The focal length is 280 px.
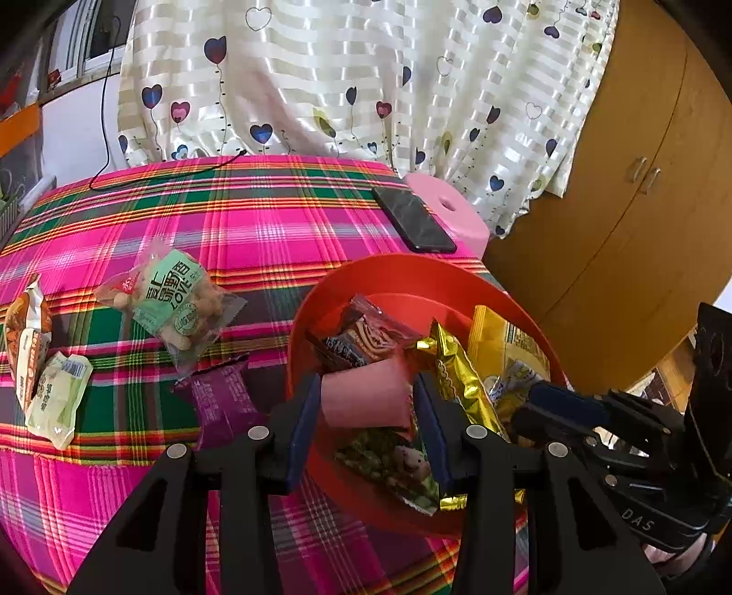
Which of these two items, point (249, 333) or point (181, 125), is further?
point (181, 125)

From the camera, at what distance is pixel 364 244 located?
1.064 feet

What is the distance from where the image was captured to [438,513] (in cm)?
12.4

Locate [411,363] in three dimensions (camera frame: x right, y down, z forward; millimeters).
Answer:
(37, 44, 216)

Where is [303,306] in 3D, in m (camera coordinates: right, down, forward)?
(-0.036, 0.000, 0.166)

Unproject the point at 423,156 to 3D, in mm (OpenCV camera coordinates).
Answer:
(159, -401, 660)

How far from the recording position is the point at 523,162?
2.174 ft

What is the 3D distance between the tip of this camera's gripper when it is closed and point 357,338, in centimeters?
5.3

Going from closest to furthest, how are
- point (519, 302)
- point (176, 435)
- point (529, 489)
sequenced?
point (529, 489), point (176, 435), point (519, 302)

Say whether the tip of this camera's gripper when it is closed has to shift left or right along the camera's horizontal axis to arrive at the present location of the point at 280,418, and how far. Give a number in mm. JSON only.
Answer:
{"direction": "left", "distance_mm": 28}

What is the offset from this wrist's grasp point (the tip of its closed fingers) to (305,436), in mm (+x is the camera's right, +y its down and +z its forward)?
(-19, 9, -43)

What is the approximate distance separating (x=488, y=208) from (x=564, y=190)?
29.5cm

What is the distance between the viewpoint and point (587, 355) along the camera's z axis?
2.337 ft

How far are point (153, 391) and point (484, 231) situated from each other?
656mm

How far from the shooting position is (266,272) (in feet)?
0.829

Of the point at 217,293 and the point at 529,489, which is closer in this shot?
the point at 529,489

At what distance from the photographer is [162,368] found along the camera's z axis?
0.162m

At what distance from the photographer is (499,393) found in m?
0.170

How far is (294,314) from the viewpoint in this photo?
231mm

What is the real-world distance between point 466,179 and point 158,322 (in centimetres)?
85.7

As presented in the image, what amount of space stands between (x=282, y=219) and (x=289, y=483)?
0.303 metres

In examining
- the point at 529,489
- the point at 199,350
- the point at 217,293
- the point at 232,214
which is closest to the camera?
the point at 529,489

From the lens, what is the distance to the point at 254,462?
65 millimetres

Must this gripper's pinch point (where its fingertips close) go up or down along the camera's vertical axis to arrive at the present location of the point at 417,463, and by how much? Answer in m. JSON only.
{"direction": "down", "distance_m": 0.047}

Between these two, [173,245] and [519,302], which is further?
[519,302]

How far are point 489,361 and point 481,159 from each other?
766 millimetres

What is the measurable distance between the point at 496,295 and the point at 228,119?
1.986ft
